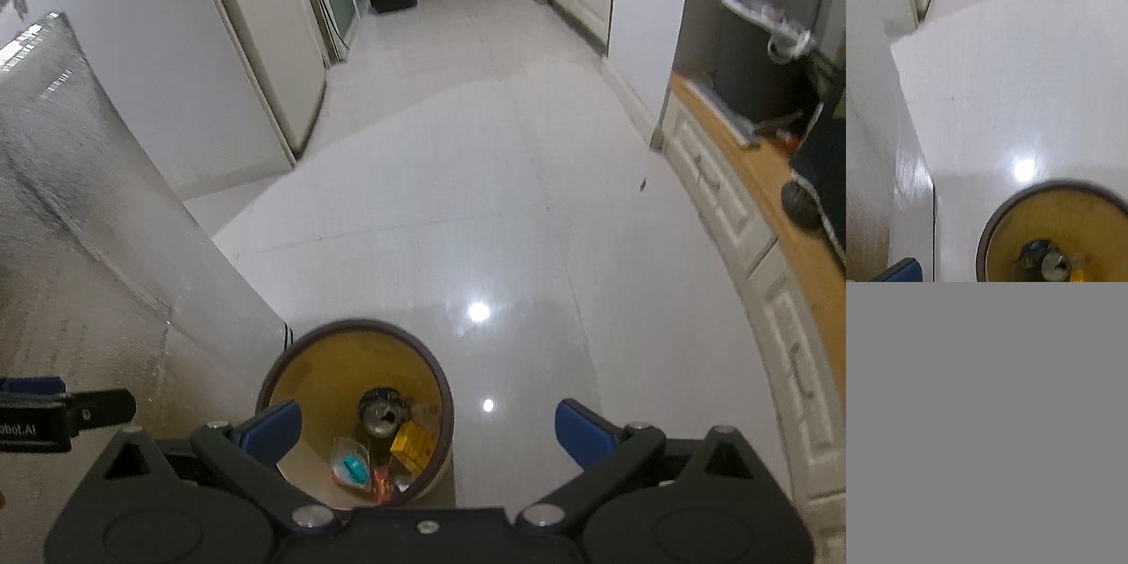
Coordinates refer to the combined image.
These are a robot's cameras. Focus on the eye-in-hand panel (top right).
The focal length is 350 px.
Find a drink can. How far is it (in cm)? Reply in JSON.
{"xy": [1055, 264], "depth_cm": 60.0}
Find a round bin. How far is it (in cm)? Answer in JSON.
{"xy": [1124, 213], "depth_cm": 49.7}
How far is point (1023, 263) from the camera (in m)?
0.643
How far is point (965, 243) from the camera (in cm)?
71.0
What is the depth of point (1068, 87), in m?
0.930
